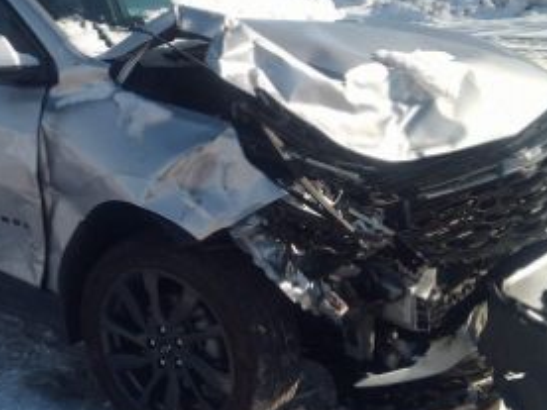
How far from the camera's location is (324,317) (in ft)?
9.77

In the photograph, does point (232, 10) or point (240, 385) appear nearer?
point (240, 385)

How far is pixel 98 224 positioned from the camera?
3237 mm

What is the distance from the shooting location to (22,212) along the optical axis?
11.2 feet

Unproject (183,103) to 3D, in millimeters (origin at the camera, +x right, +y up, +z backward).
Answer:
(-303, 340, -3081)

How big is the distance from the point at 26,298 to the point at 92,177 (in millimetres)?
678

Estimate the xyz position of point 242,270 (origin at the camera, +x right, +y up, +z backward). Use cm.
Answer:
(-10, -21, -303)

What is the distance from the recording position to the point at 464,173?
286 centimetres

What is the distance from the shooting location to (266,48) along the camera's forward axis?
3.04 m

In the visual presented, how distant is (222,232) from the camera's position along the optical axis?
2961 millimetres

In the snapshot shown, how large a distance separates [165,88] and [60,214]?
62 centimetres

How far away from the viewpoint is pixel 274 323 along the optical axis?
3.01 meters

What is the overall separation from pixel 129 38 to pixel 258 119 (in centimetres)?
70

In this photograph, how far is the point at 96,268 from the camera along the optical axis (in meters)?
3.28

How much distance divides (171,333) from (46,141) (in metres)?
0.83

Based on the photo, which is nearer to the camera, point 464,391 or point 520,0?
point 464,391

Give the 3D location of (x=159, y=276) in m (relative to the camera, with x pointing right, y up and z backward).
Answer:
(-0.39, -0.25, -3.14)

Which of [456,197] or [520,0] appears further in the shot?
[520,0]

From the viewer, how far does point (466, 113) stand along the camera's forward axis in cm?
308

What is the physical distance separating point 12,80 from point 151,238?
2.68ft

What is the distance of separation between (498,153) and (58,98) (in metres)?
1.51

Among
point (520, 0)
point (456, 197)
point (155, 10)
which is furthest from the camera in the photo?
point (520, 0)

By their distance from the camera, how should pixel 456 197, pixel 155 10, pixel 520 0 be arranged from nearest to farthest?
pixel 456 197
pixel 155 10
pixel 520 0
